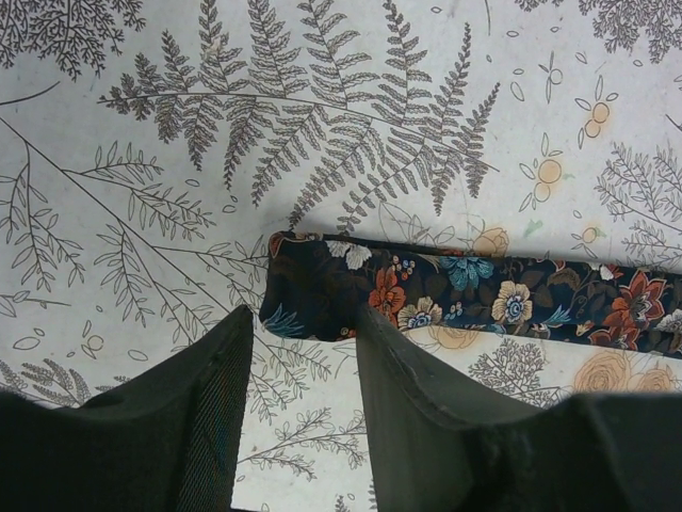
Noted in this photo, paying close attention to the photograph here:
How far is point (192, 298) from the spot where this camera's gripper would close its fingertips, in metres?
0.056

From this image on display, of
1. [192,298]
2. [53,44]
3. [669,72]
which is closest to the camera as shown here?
[53,44]

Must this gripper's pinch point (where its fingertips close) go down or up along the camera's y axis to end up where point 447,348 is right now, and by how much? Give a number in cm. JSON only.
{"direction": "down", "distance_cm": 2.4}

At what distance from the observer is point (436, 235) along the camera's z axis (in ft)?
0.687

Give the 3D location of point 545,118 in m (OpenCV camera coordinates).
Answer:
(0.092, -0.062, 0.215)

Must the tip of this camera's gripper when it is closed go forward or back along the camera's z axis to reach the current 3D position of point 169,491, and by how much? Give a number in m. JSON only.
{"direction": "back", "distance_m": 0.089}

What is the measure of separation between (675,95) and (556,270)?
0.107m

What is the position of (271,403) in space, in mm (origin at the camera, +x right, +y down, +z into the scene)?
(-31, 65, 201)

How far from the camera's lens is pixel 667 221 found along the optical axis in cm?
25.5

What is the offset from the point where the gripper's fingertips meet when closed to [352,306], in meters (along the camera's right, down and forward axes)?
(0.016, 0.000, 0.030)

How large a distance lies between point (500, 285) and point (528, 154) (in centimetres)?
6.1

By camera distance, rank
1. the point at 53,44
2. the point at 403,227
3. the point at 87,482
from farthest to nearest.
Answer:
1. the point at 403,227
2. the point at 53,44
3. the point at 87,482

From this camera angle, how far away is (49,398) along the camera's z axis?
6.62 inches

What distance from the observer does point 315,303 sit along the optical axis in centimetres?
17.2

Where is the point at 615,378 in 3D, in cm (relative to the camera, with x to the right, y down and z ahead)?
(15.5, 6.9, 27.0)

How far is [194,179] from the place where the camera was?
16.9cm

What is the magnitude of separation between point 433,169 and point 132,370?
15.0 centimetres

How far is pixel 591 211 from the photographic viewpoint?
0.236m

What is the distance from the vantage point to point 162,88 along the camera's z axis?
0.521ft

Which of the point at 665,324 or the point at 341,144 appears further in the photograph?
the point at 665,324

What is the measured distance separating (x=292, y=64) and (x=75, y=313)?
4.87 inches

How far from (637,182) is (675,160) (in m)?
0.025

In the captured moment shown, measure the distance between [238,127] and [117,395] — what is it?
119 millimetres

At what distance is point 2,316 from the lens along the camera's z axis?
0.157 metres

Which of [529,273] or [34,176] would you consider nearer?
[34,176]

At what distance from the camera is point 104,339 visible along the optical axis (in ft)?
0.559
